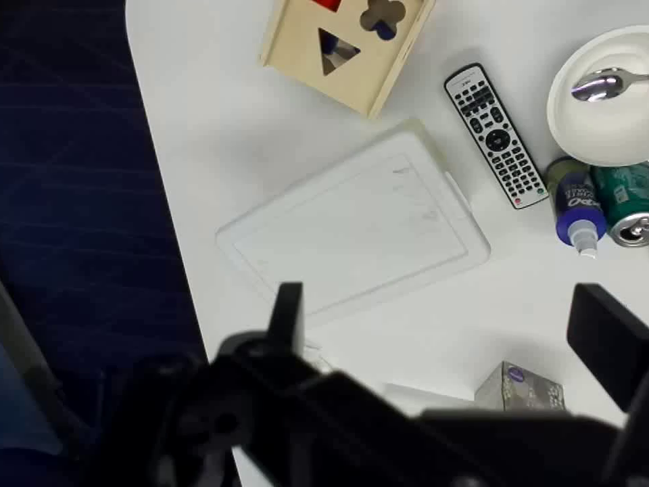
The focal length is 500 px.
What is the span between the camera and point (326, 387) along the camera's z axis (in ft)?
0.309

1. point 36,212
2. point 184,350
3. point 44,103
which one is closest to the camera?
point 44,103

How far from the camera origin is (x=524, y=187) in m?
0.639

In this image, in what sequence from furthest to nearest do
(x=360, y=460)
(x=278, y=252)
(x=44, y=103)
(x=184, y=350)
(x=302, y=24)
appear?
(x=184, y=350) > (x=44, y=103) > (x=278, y=252) > (x=302, y=24) > (x=360, y=460)

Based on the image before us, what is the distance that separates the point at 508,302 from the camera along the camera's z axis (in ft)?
2.528

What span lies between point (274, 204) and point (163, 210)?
1.274m

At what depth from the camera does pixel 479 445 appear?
0.086 m

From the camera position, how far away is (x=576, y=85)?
558mm

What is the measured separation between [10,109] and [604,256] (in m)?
1.857

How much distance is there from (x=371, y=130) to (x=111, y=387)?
7.591ft

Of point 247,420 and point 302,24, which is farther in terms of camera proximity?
point 302,24

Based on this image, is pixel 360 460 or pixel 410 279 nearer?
pixel 360 460

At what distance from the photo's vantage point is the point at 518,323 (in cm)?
78.9

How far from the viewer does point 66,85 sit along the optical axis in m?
1.624

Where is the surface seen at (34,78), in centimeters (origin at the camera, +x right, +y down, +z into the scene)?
(-93.3, -53.1, 164.1)

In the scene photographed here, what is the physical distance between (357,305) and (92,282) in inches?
68.17

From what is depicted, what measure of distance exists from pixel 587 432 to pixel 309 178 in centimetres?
53.9

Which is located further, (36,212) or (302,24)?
(36,212)

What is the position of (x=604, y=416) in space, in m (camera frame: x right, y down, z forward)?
(0.491, 0.305, 0.853)

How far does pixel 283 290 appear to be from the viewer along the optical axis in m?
0.146

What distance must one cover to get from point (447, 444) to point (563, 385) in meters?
0.880

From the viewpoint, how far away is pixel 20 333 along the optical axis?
7.922 ft

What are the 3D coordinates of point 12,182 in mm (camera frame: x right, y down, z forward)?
(-1172, -228, 1915)
